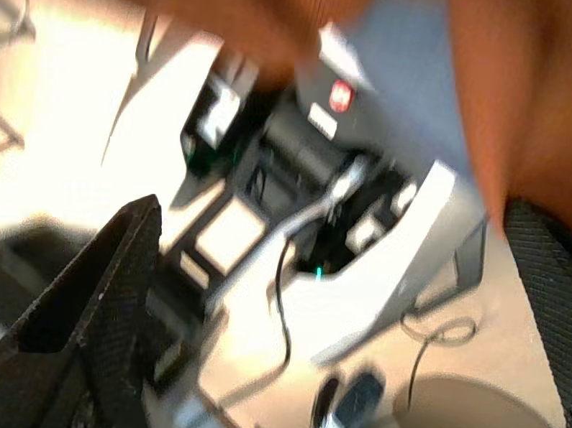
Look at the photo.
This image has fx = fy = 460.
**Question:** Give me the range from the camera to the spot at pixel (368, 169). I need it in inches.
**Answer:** 23.6 in

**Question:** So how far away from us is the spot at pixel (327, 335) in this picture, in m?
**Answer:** 0.697 m

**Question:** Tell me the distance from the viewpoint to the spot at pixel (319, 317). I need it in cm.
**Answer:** 69.5 cm

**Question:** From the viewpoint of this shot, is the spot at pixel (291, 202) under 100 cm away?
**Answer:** yes

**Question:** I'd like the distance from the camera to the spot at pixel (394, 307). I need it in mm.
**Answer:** 621 mm

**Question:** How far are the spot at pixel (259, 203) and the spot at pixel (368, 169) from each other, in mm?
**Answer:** 167 mm

